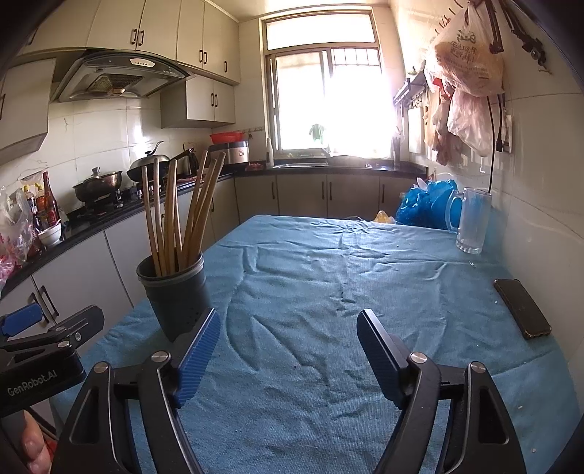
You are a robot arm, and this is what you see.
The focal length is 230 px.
[request] is pixel <241, 148> behind pixel <234, 379> depth-wise
Write 1 for yes and 0 for no.
[reply] 1
[request] is pixel <185, 183> behind pixel <453, 162> depth-wise
Write 1 for yes and 0 for no.
[reply] 1
[request] is pixel <280, 143> behind pixel <292, 174> depth-wise
Write 1 for yes and 0 for no.
[reply] 1
[request] What's the distance to pixel <183, 91> from the camera position in metres? Tell me briefly.
[reply] About 1.24m.
[request] For the log: distance between pixel <280, 143> and pixel <183, 91> in metres? Tell me briefly.
[reply] Approximately 1.11m.
[request] How far apart are pixel <292, 174> and pixel <185, 183> in real space, point to point in metres? Answer in a sentence.
[reply] I'd say 0.74m.
